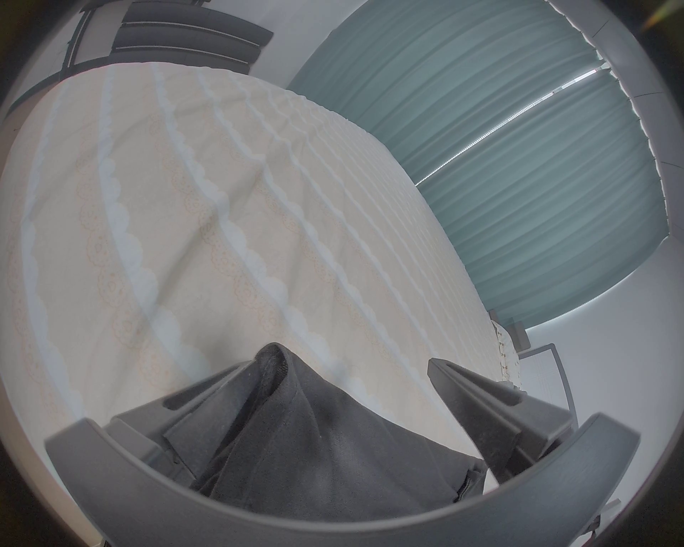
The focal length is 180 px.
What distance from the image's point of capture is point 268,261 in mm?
150

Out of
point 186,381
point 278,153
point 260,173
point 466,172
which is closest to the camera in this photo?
point 186,381

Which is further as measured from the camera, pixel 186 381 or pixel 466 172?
pixel 466 172

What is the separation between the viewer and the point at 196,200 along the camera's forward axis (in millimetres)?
122

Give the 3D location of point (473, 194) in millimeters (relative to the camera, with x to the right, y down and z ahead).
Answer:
(993, -588, 1133)

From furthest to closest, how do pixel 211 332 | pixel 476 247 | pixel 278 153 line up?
pixel 476 247 → pixel 278 153 → pixel 211 332

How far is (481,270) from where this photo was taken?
132.1cm

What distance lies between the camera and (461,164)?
1085 millimetres

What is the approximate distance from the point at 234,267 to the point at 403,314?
0.232 m

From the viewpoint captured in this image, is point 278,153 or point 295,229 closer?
point 295,229

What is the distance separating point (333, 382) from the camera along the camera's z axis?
0.472 feet

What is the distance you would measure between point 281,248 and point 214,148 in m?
0.141

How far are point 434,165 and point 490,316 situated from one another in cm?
141.5

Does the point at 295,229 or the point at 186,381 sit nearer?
the point at 186,381

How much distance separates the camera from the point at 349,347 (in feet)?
0.562

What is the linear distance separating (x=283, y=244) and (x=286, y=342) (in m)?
0.088

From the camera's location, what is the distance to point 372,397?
0.162 metres

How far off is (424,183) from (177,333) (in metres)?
1.589

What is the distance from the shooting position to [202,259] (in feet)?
0.368

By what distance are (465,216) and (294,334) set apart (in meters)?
1.551

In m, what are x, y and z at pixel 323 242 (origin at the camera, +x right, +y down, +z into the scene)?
(-0.019, -0.035, 0.211)

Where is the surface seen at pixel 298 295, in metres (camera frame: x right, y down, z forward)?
(-0.036, 0.019, 0.157)

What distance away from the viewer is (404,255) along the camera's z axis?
37.1 cm
